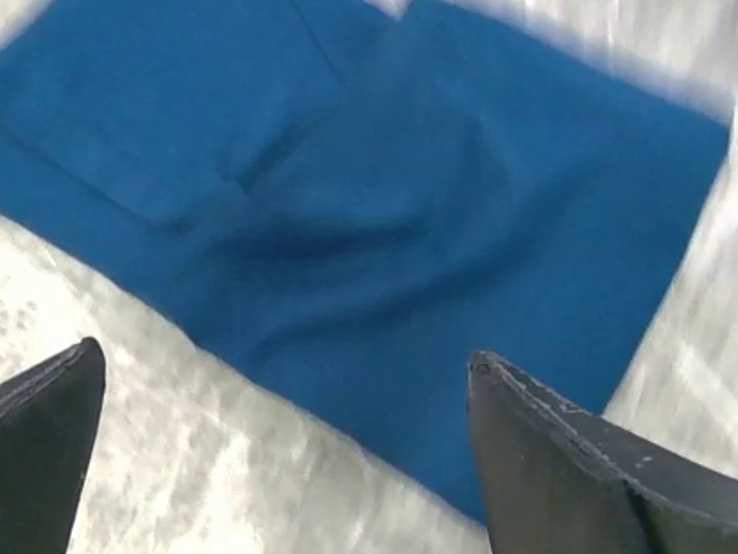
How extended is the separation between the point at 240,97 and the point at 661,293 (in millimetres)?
242

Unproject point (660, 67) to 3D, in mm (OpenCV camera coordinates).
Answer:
(168, -122, 421)

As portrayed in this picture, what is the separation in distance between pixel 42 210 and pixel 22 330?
67 mm

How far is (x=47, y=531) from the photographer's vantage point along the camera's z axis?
0.12 metres

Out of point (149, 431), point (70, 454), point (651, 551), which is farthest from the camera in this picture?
point (149, 431)

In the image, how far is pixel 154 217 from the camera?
0.36 m

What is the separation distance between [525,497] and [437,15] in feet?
1.07

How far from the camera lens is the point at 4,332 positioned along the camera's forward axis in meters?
0.35

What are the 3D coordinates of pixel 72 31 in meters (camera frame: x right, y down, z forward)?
(-0.178, -0.148, 0.408)

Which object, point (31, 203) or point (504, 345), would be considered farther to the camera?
point (31, 203)

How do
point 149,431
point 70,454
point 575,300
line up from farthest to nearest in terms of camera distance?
point 575,300
point 149,431
point 70,454

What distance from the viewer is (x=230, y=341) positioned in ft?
1.09

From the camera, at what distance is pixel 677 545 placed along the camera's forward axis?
0.07m

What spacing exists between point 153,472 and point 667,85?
35.2 cm

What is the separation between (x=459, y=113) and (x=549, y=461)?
0.29m

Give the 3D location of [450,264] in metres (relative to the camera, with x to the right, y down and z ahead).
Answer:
(0.040, -0.006, 0.351)

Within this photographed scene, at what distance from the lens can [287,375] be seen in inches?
13.01

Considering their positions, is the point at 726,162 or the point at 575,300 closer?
the point at 575,300

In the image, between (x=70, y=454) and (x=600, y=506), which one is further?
(x=70, y=454)

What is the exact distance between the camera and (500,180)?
1.163ft

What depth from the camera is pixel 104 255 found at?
35.7 centimetres

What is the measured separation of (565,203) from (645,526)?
1.001ft

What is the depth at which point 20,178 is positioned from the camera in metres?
0.37
